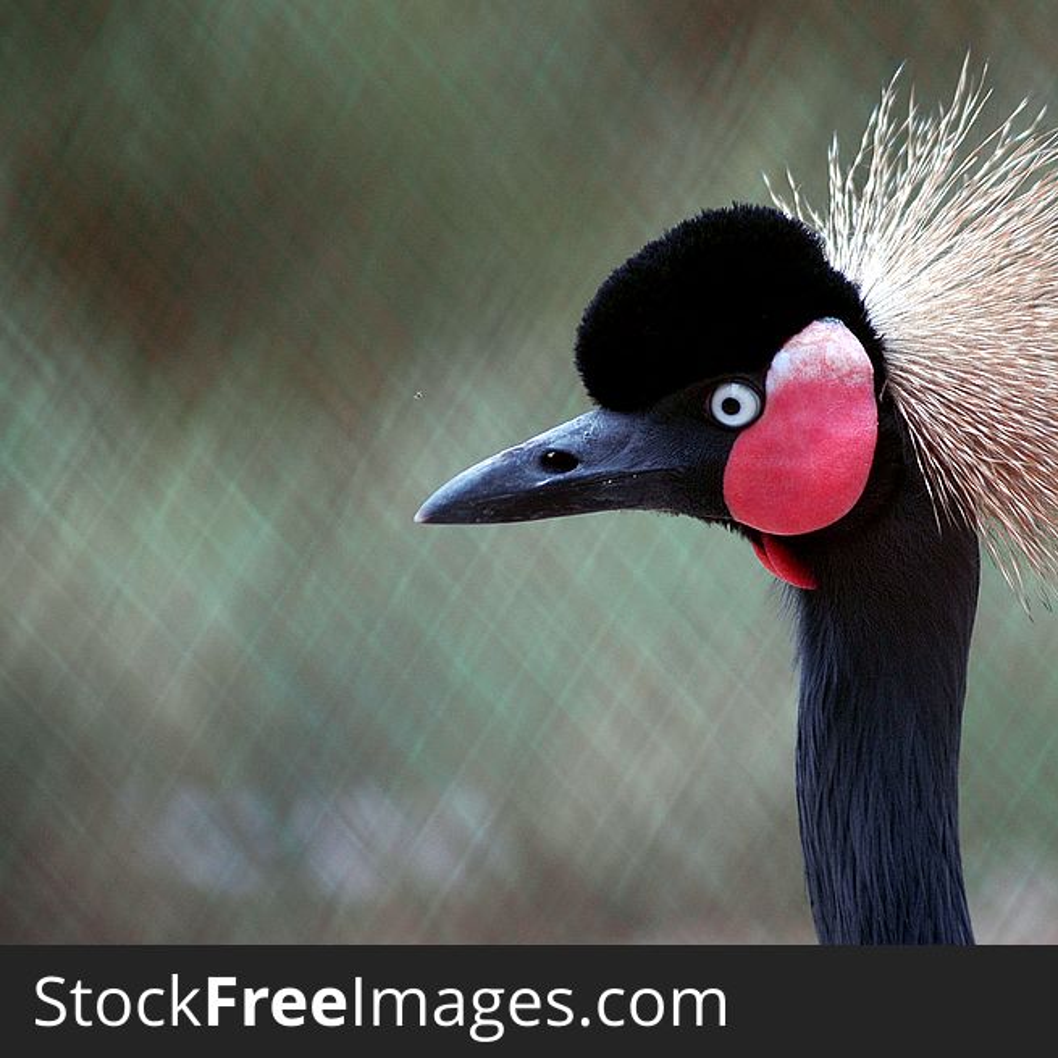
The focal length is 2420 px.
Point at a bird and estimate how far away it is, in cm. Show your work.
Location: (900, 438)
Opposite edges: (816, 929), (1016, 109)
Apparent size = √((1016 − 816)² + (929 − 109)²) = 844 px
Physical size ≈ 23.0 cm
Distance from the camera = focal length × physical size ÷ apparent size = 2420 × 23.0 ÷ 844 = 65.9 cm
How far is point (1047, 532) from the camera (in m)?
0.666
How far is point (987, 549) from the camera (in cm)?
67.2
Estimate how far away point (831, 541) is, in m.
0.657
